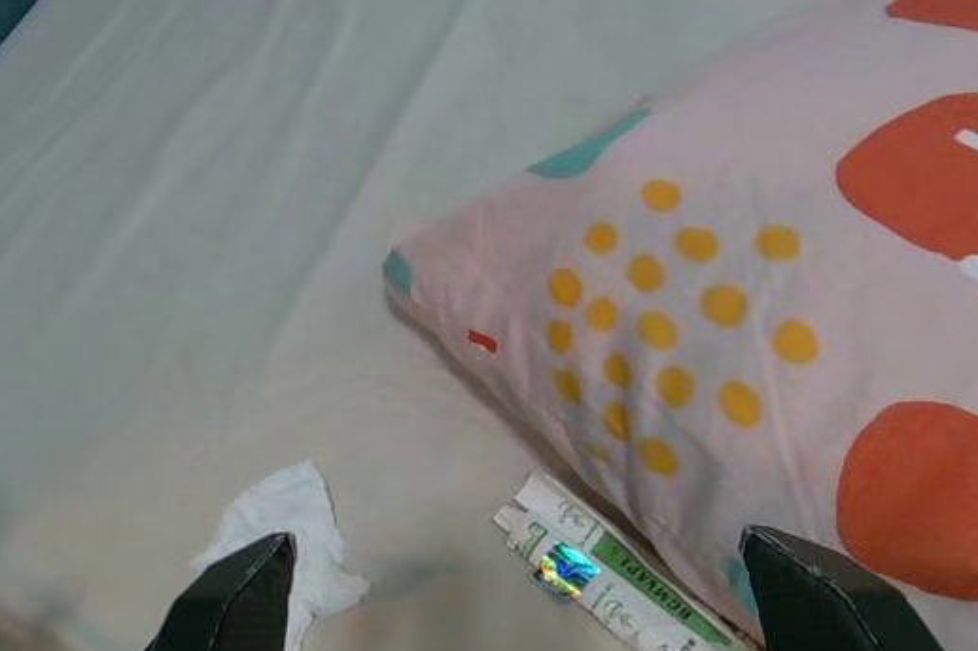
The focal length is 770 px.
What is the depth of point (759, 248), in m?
0.248
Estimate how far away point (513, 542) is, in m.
0.358
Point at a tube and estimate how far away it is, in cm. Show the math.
Location: (636, 597)
Edges: (614, 636), (663, 578)
Apparent span = √((663 - 614)² + (636 - 578)²) = 76 px
True span ≈ 3.3 cm
Depth = focal length × true span / apparent span = 770 × 3.3 / 76 = 33.4 cm
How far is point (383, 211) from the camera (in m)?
0.478
